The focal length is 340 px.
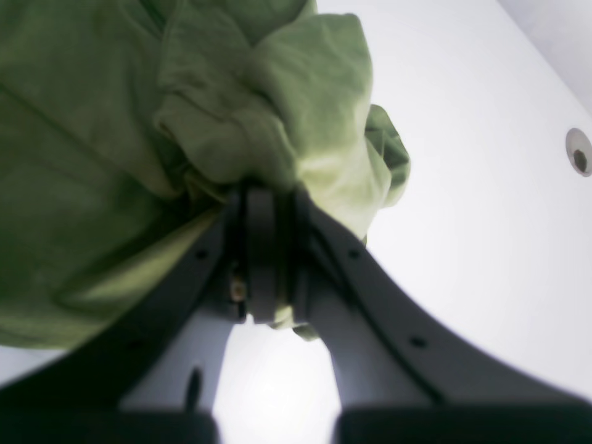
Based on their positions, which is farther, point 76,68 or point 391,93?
point 391,93

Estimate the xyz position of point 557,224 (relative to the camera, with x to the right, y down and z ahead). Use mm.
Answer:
(314, 3, 422)

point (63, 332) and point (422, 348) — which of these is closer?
point (422, 348)

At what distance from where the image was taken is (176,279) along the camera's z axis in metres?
0.075

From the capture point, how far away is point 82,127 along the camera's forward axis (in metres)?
0.177

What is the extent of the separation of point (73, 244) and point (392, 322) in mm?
169

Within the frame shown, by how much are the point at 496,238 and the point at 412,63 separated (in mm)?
202

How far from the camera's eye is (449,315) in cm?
32.3

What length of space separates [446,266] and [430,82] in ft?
0.612

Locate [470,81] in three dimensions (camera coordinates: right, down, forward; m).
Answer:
(0.193, -0.157, 0.385)

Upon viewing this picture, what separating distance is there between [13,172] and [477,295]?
0.382 m

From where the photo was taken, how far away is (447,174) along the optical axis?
13.62 inches

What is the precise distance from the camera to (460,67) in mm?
381

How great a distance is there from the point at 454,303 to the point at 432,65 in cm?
24.3

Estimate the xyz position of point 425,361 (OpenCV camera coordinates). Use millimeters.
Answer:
(20, 22, 55)

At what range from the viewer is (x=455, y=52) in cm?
38.2

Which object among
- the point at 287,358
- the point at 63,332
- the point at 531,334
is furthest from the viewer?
the point at 531,334

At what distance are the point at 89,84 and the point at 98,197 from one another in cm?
6.4

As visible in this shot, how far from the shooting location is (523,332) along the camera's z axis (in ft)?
1.202

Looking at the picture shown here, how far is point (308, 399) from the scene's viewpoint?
24.8cm

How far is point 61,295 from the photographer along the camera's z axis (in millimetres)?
162

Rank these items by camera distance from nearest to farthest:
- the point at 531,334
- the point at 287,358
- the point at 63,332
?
the point at 63,332
the point at 287,358
the point at 531,334

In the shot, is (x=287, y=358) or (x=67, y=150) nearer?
(x=67, y=150)
